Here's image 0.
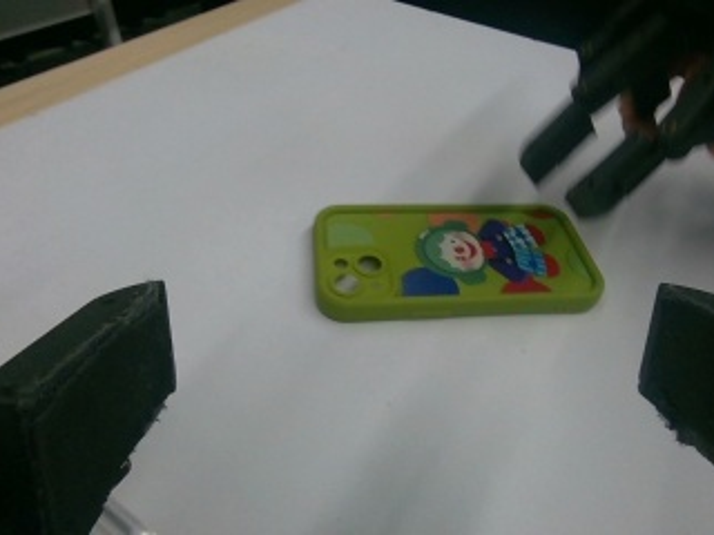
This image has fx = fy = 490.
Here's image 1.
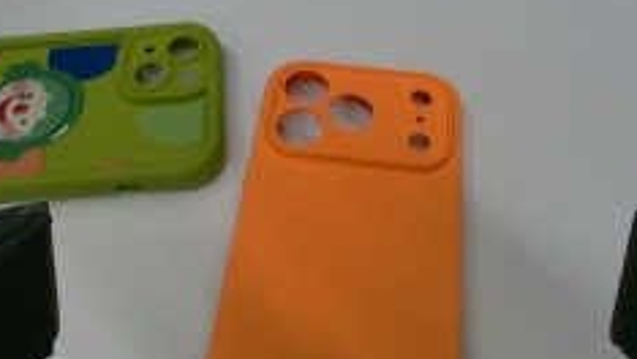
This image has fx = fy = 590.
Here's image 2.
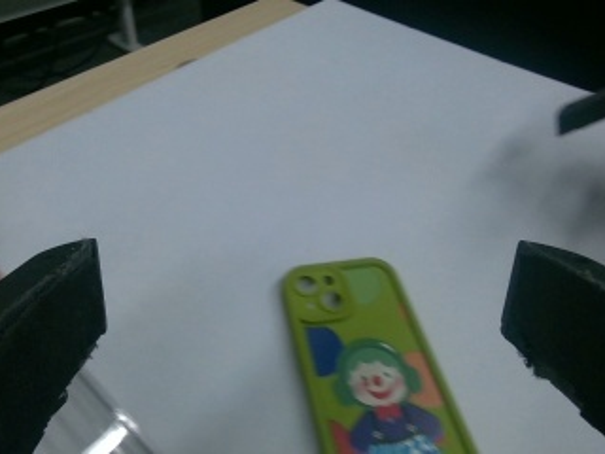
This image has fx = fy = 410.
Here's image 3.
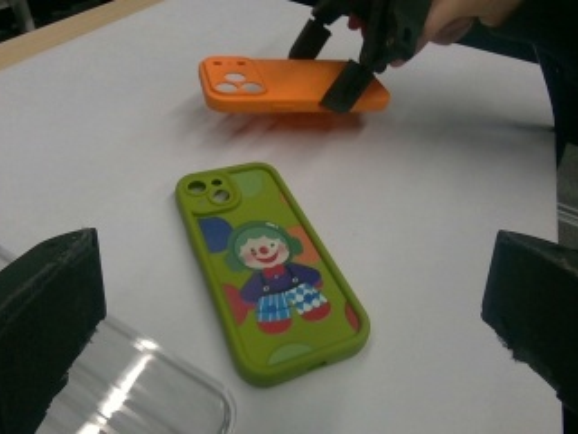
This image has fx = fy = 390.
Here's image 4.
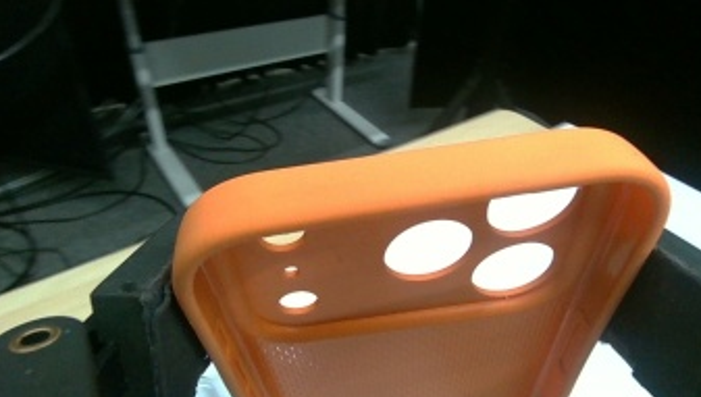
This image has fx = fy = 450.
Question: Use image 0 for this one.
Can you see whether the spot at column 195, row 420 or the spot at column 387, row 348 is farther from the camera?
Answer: the spot at column 387, row 348

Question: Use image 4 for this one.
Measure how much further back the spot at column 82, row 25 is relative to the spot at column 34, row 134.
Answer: 9.1 inches

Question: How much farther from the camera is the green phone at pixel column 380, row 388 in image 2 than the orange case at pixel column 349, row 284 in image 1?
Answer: 1.3 inches

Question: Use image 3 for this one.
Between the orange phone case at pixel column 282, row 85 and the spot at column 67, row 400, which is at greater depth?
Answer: the orange phone case at pixel column 282, row 85

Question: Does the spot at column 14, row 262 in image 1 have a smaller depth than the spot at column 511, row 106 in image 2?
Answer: yes

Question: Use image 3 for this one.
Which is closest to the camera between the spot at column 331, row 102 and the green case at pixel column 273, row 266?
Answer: the green case at pixel column 273, row 266

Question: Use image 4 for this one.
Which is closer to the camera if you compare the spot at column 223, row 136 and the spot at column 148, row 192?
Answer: the spot at column 148, row 192

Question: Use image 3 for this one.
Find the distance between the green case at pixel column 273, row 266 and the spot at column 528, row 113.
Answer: 14.1 inches

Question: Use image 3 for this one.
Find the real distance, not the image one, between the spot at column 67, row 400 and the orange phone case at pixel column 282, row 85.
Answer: 10.0 inches

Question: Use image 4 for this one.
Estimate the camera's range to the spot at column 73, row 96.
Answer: 46.9 inches

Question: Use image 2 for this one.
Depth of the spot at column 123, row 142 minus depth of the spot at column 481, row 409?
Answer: 4.0 inches

